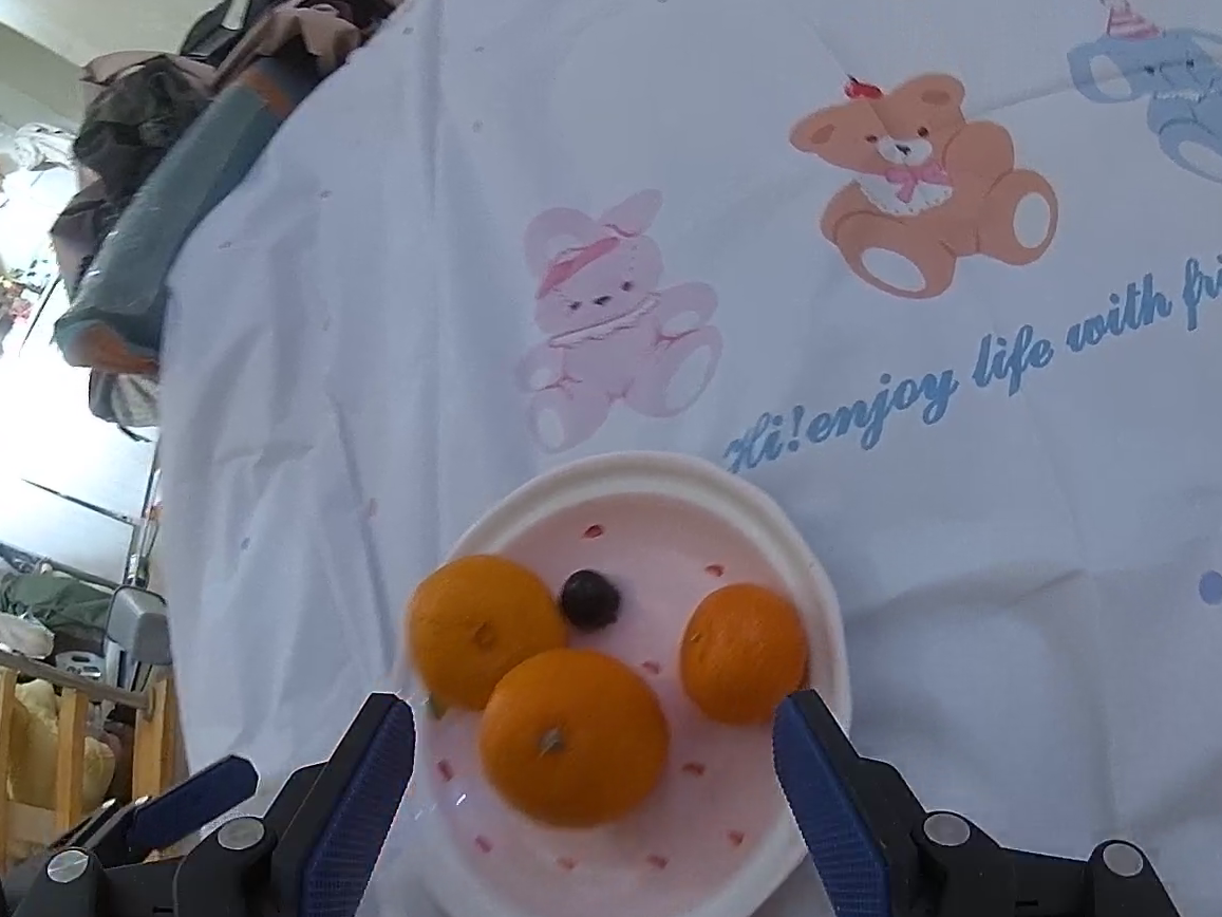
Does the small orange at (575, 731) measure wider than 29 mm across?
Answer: Yes.
